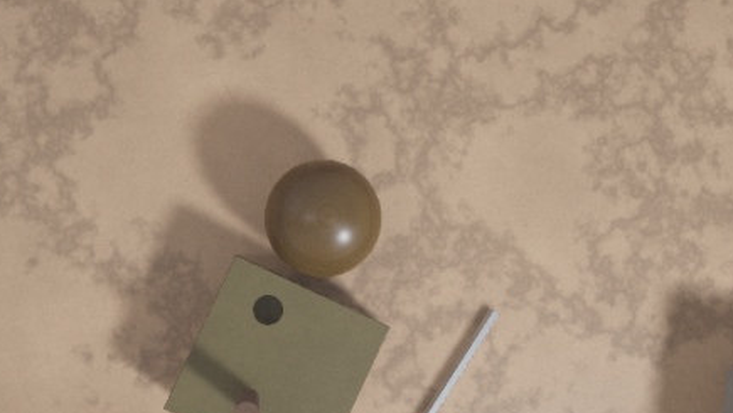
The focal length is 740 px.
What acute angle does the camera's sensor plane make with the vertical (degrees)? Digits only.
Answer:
81
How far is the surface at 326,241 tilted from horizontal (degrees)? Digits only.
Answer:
25
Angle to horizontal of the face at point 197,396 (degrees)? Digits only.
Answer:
0
